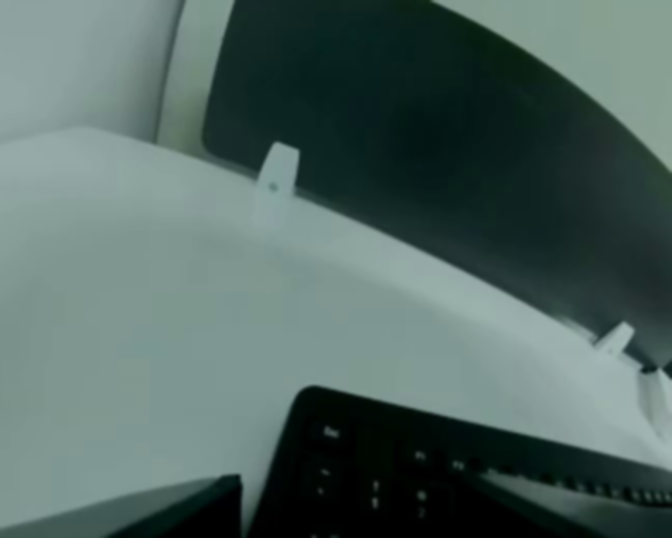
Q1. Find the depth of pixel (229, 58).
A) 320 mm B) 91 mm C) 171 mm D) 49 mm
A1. A

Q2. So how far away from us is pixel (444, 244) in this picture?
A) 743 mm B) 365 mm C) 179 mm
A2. B

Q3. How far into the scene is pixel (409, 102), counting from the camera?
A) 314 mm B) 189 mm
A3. A

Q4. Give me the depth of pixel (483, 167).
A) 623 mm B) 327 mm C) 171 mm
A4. B

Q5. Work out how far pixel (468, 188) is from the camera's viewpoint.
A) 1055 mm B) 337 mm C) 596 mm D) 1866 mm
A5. B

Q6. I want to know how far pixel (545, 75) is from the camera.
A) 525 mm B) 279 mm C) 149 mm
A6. B

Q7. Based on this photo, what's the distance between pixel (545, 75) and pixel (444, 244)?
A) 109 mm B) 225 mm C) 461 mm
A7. B

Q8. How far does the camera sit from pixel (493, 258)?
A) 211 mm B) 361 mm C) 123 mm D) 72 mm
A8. B

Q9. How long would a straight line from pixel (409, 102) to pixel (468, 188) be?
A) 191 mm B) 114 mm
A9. B

